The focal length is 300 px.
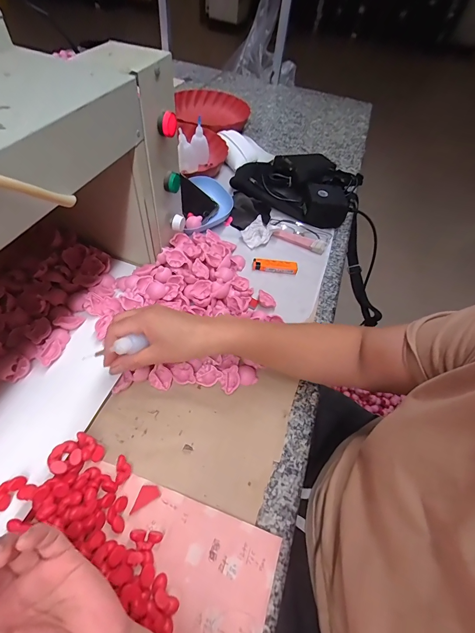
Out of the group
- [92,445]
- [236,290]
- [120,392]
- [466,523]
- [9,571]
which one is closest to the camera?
[466,523]

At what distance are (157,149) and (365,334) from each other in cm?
35.8

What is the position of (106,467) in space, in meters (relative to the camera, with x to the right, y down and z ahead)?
(-0.149, 0.173, 0.343)

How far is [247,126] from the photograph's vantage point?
0.93 meters

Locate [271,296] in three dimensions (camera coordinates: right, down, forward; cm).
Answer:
(5.6, -3.4, 49.9)

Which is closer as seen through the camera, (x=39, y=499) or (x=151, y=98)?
(x=39, y=499)

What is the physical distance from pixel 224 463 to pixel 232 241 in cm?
40.1

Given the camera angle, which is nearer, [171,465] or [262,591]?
[262,591]

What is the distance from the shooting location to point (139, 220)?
0.43 meters

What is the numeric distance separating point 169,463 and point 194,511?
0.06m

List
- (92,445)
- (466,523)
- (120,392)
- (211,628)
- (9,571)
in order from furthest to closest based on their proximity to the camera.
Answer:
(120,392) → (92,445) → (211,628) → (9,571) → (466,523)

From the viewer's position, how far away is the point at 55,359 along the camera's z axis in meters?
0.39

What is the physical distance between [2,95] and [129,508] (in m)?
0.40

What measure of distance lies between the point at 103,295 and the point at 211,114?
811 mm

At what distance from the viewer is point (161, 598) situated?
275 millimetres

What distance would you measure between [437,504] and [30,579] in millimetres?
306

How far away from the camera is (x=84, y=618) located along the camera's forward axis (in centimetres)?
20.6

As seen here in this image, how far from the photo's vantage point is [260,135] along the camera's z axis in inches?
35.53

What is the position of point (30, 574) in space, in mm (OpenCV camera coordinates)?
(-153, 192, 223)

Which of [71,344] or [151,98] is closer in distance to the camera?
[151,98]

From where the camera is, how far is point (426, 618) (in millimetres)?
200

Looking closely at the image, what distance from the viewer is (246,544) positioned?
312mm

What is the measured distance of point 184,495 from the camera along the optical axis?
0.33 metres
